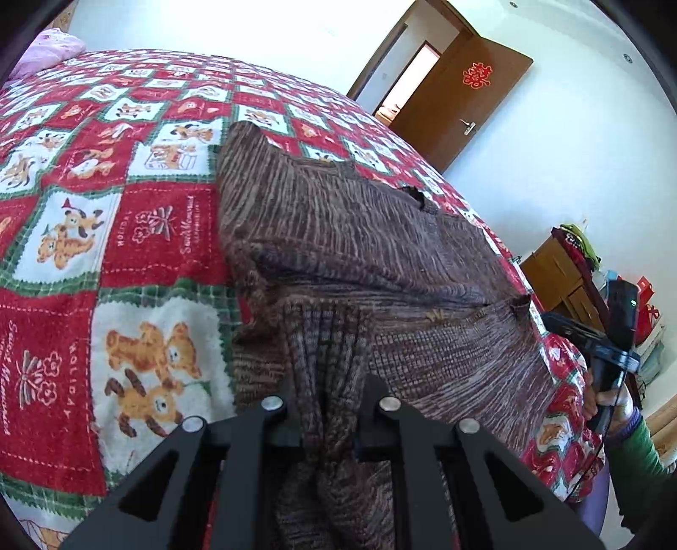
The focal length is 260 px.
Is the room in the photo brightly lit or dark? The room is brightly lit, with pale walls and a bright ceiling.
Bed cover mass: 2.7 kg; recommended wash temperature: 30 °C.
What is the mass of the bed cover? 2.7 kg
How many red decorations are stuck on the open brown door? one
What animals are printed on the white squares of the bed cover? cartoon-like bears
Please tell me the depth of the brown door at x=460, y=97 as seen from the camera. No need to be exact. ~68 inches
